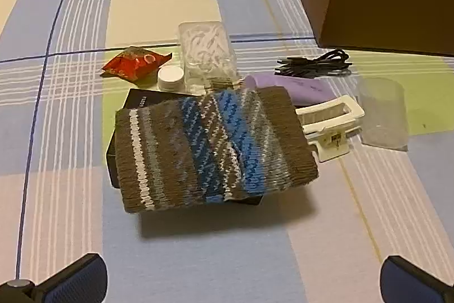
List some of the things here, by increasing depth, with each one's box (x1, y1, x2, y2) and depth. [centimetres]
striped knitted hat: [115, 87, 318, 213]; 30.4 cm
white bottle cap: [158, 64, 184, 91]; 37.4 cm
white plastic holder: [296, 95, 365, 162]; 37.6 cm
red snack packet: [103, 47, 172, 82]; 41.4 cm
clear plastic container: [358, 78, 409, 150]; 42.8 cm
clear plastic container: [178, 21, 240, 93]; 43.3 cm

